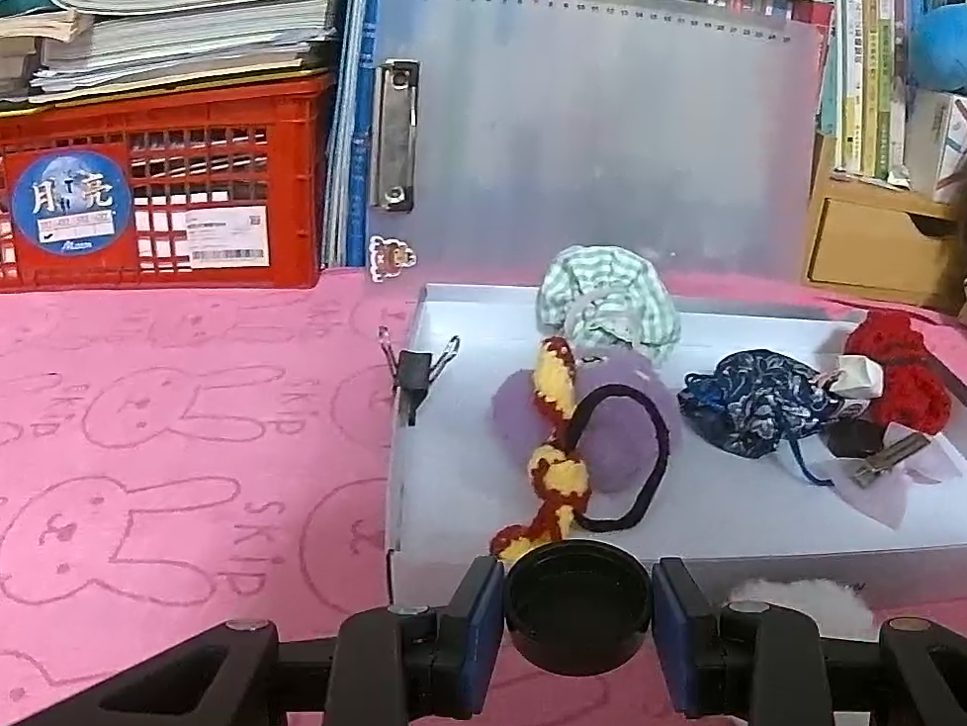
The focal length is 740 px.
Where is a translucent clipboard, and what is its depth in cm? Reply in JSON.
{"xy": [596, 121], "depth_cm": 48.1}
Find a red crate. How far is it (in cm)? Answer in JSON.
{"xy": [102, 190], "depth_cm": 42.0}
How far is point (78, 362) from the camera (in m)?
0.355
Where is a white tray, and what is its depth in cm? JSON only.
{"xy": [932, 576], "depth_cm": 25.9}
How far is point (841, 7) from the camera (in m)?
0.535
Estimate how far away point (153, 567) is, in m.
0.239
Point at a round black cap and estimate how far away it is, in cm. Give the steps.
Location: (578, 610)
Edges: (578, 539), (578, 676)
Size in the image = 676 − 539 = 137 px
True size ≈ 3.0 cm
Depth = focal length × true size ÷ size in the image = 740 × 3.0 ÷ 137 = 16.2 cm
